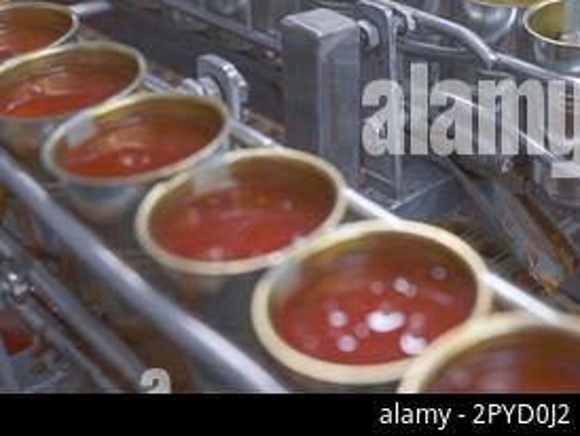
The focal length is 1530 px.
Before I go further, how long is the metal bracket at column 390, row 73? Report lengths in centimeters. About 6.8 centimeters, I think.
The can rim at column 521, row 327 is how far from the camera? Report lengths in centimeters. Somewhere near 38.3 centimeters.
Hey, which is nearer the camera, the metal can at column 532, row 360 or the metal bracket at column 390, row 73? Looks like the metal can.
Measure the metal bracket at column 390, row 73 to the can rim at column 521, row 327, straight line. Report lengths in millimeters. Looks like 181 millimeters.
